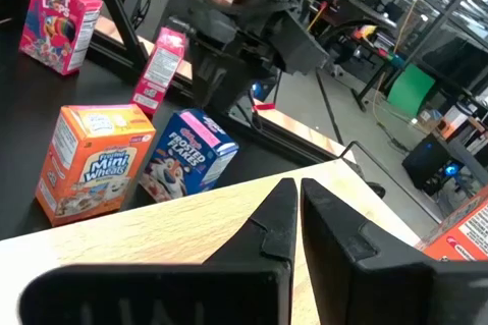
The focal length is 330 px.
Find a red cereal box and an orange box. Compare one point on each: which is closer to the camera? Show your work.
Red cereal box: at (167, 54), depth ≈ 48.6 cm
Orange box: at (104, 134), depth ≈ 28.3 cm
Depths: 28.3 < 48.6
Closer: orange box
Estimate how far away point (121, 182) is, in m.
0.35
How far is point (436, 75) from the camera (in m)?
4.55
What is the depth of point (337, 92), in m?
4.47
